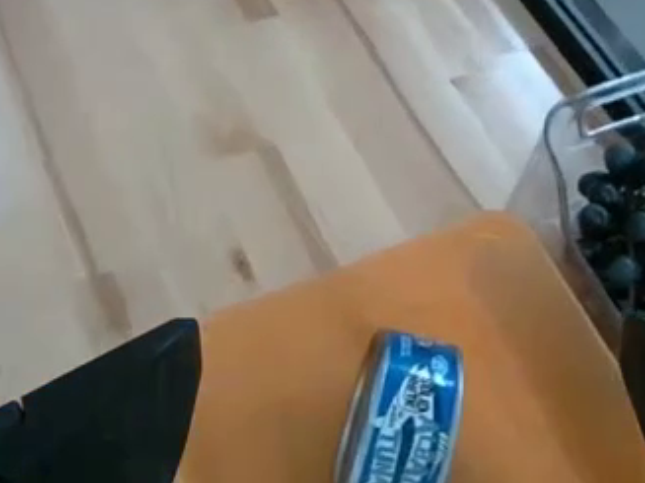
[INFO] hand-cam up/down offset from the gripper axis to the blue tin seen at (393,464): down: 10 centimeters
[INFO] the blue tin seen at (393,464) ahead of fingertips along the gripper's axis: 9 centimeters
